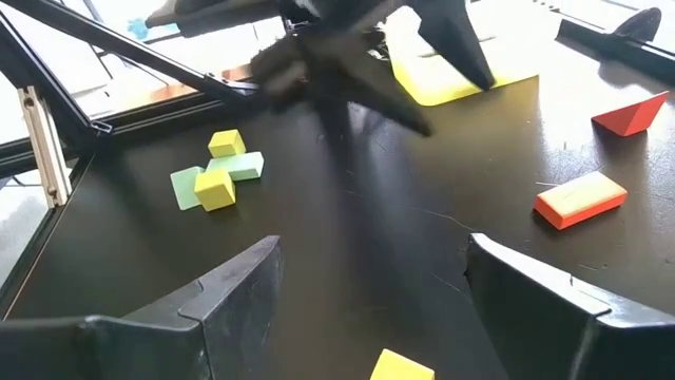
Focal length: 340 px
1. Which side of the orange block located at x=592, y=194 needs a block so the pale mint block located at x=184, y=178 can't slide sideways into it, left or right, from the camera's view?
left
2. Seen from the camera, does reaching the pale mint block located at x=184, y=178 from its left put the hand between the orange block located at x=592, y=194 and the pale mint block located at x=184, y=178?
no
